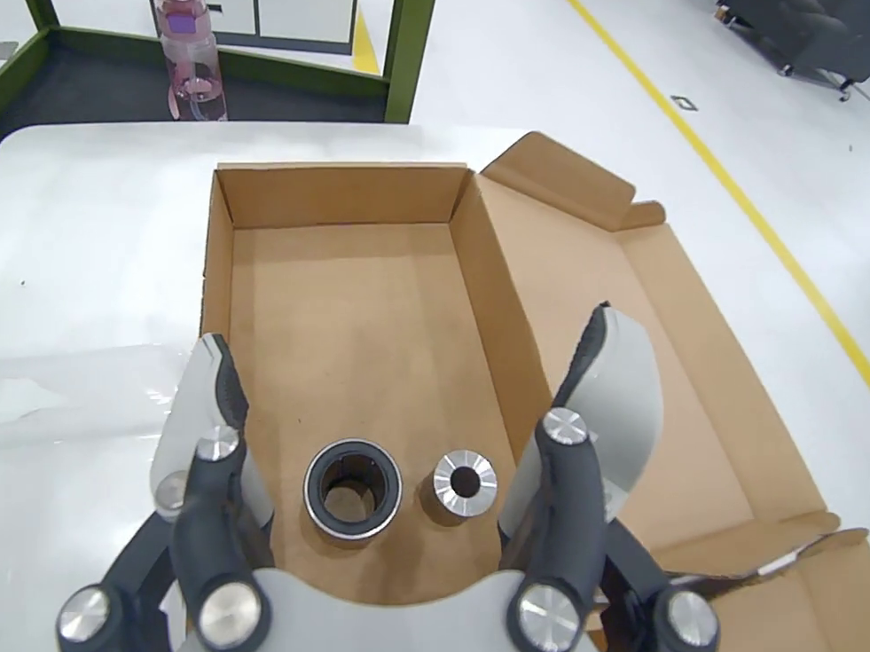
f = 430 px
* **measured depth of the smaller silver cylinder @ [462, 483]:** 25.9 cm
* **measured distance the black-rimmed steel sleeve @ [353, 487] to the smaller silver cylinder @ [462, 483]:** 7.1 cm
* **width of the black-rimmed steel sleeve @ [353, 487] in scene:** 5.1 cm
